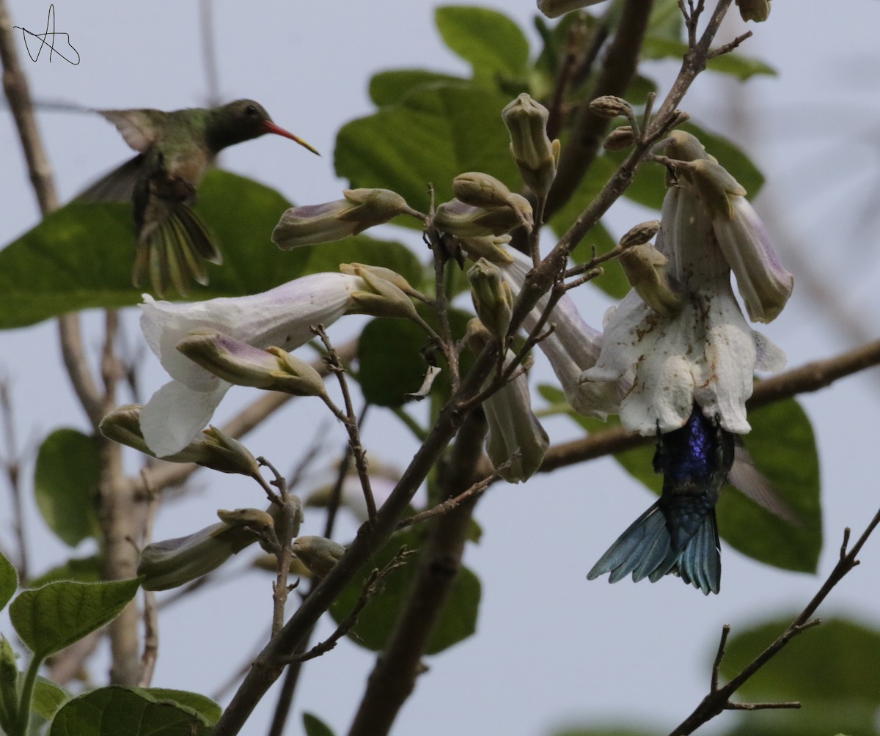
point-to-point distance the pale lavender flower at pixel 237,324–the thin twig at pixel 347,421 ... 3.7 centimeters
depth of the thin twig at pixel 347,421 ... 40.7 centimeters
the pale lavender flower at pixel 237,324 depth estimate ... 42.2 centimeters
